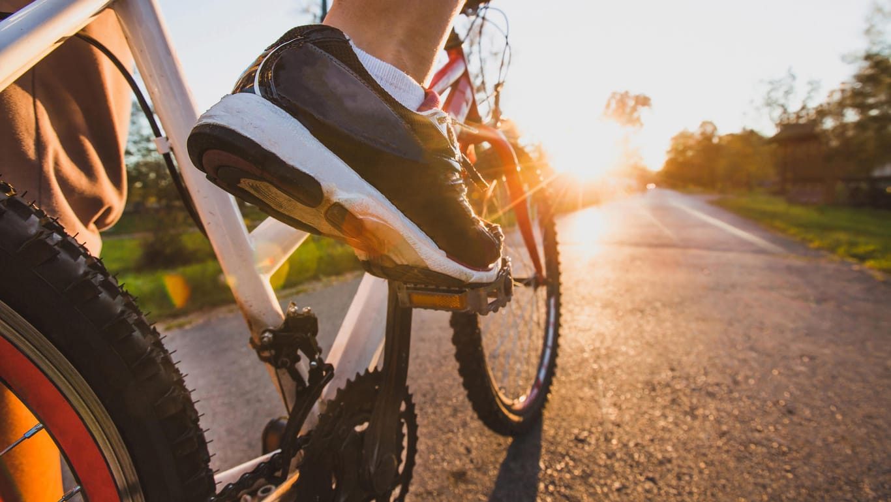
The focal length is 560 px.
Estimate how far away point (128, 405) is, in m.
0.423
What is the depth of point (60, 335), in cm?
40.0
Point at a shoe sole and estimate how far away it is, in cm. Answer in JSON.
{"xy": [316, 192], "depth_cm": 43.2}
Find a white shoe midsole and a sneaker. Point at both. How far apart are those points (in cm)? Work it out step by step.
White shoe midsole: at (334, 187), depth ≈ 44.0 cm
Sneaker: at (348, 161), depth ≈ 46.3 cm
Gap in the image plane ≈ 2.4 cm
Depth gap = 46.3 - 44.0 = 2.3 cm
Distance = sqrt(gap in the image plane^2 + depth gap^2) = sqrt(2.4^2 + 2.3^2) = 3.3 cm
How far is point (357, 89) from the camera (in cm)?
46.3
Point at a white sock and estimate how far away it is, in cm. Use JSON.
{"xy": [392, 79], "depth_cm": 49.2}
